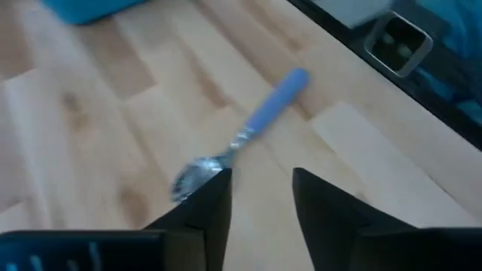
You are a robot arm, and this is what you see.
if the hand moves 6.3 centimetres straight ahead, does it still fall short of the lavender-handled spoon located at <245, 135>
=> Yep
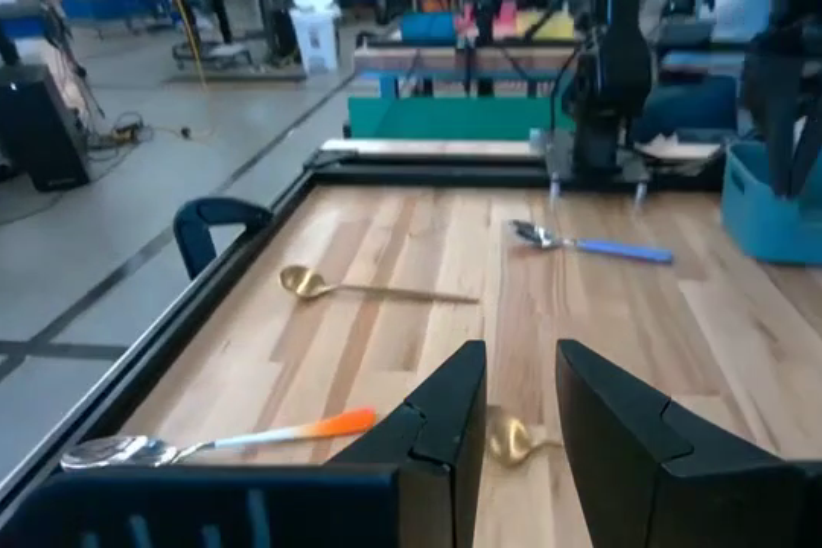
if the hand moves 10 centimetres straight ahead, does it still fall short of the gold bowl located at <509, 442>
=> Yep
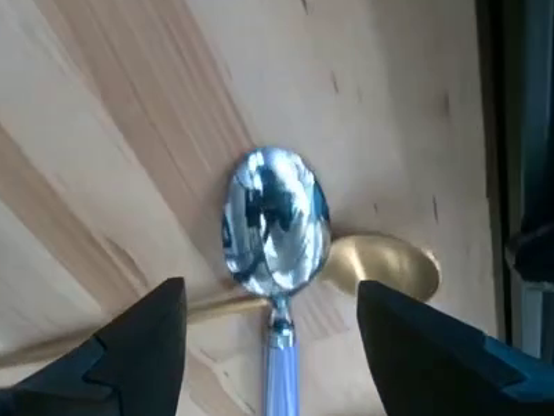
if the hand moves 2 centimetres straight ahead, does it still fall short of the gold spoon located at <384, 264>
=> Yep
